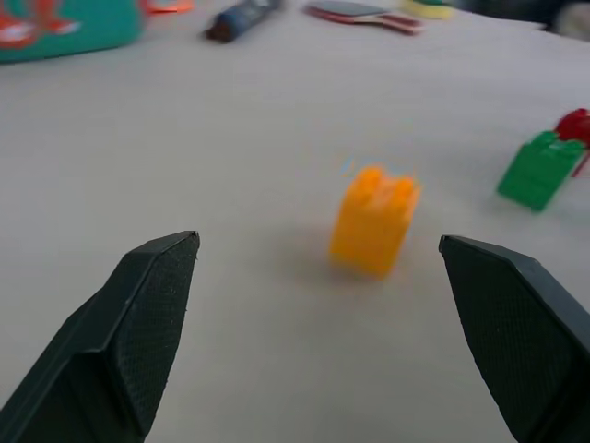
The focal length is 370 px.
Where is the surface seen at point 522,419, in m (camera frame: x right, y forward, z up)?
(0.042, 0.066, -0.036)

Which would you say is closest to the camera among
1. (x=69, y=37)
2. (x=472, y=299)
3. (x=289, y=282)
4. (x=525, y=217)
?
(x=472, y=299)

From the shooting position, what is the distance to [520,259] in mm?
76

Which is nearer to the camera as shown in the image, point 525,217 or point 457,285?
point 457,285

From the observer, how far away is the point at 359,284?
0.158 m

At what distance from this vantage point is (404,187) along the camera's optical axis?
16.7cm

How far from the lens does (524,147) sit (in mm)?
218

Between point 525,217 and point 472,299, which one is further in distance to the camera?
point 525,217

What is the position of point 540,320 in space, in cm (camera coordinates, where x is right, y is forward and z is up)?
(4.4, 6.4, -1.7)

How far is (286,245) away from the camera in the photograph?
174mm

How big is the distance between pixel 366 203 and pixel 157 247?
100 mm

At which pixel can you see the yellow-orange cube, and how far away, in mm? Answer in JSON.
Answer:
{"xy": [373, 222], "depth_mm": 157}

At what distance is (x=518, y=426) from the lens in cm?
6.7

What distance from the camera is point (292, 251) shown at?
0.562ft

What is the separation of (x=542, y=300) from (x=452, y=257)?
31 millimetres

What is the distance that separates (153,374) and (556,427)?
72 mm

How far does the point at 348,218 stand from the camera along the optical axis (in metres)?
0.162
